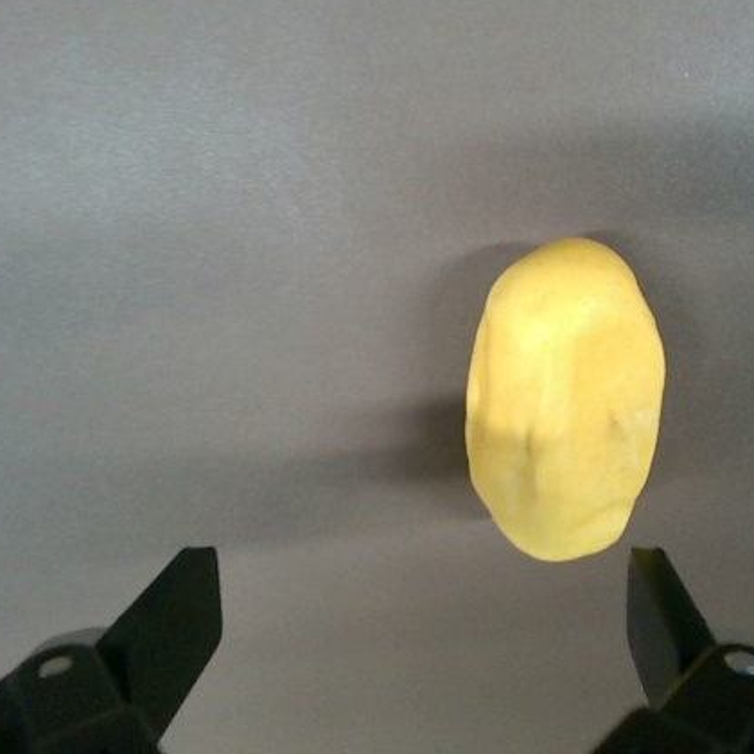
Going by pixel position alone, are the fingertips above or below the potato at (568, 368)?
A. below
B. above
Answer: A
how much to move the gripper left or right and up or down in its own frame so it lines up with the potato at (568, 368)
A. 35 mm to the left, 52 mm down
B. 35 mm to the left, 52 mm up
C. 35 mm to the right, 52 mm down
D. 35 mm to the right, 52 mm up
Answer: D
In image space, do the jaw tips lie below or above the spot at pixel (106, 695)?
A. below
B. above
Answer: B
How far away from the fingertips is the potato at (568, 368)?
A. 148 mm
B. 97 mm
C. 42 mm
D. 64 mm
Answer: D
